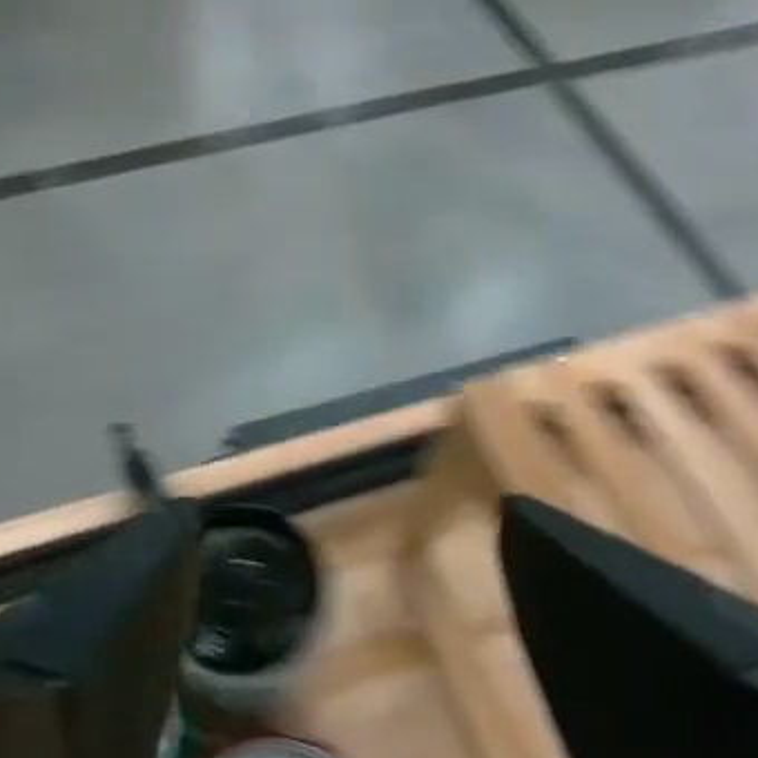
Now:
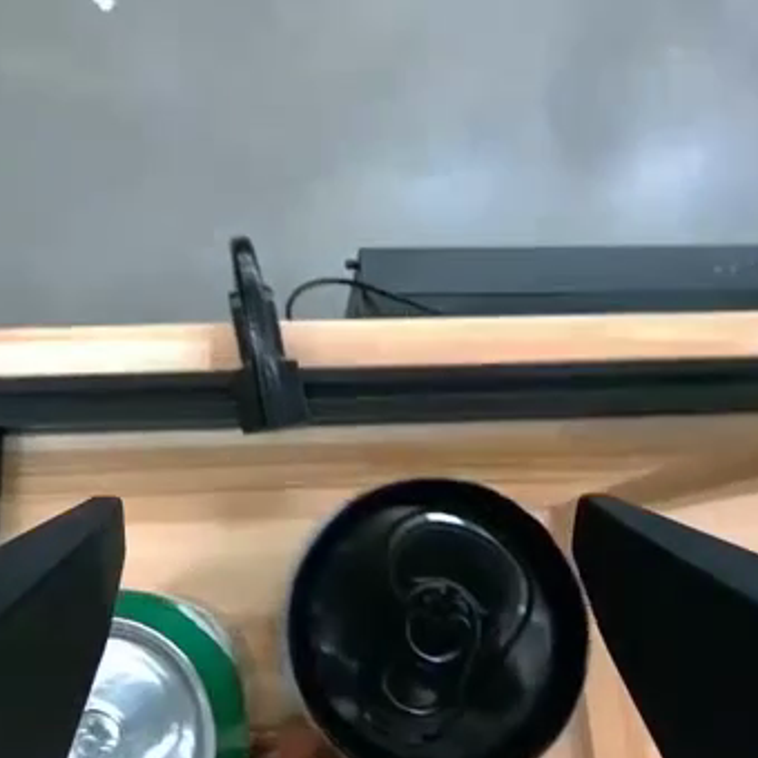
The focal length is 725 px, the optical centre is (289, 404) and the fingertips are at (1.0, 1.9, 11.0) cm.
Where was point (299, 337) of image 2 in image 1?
[188, 482]
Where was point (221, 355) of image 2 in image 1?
[128, 508]
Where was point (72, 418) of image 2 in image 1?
[18, 584]
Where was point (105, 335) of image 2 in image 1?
[33, 520]
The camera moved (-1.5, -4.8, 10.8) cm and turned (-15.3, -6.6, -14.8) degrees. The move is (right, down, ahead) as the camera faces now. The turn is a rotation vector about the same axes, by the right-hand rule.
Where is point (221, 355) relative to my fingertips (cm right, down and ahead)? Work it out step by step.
In image 1: (128, 508)
Lens distortion: small
Without the rotation = (128, 508) rotated by (15.3, 6.6, 14.8) degrees = (217, 282)
Shift in y = 282 - 355 = -73 px
Pixels from centre = 282 - 404 = -122 px
Depth = (focal length * move down - pixels from centre * move ahead) / shift = (725 * (-4.8) - (-122) * 10.8) / (-73) = (-3480 - (-1317.6)) / (-73) = -2162.4 / (-73) = 29.6 cm
Right of the camera = (x - centre x) * depth / focal length = (221 - 289) * 29.6 / 725 = -2.8 cm
Down from the camera = (y - centre y) * depth / focal length = (355 - 404) * 29.6 / 725 = -2.0 cm
Offset = (right, down, depth) - fingertips = (-2.8, -2.0, 29.6) - (1.0, 1.9, 11.0) = (-3.8, -3.9, 18.6) cm
Between the fingers? no
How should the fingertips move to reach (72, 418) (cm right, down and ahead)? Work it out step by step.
In image 1: (18, 584)
Lens distortion: small
Without the rotation = (18, 584) rotated by (15.3, 6.6, 14.8) degrees = (103, 326)
Shift in y = 326 - 418 = -92 px
Pixels from centre = 326 - 404 = -78 px
Depth = (focal length * move down - pixels from centre * move ahead) / shift = (725 * (-4.8) - (-78) * 10.8) / (-92) = (-3480 - (-842.4)) / (-92) = -2637.6 / (-92) = 28.7 cm
Right of the camera = (x - centre x) * depth / focal length = (72 - 289) * 28.7 / 725 = -8.6 cm
Down from the camera = (y - centre y) * depth / focal length = (418 - 404) * 28.7 / 725 = 0.6 cm
Offset = (right, down, depth) - fingertips = (-8.6, 0.6, 28.7) - (1.0, 1.9, 11.0) = (-9.6, -1.3, 17.7) cm
Between the fingers? no
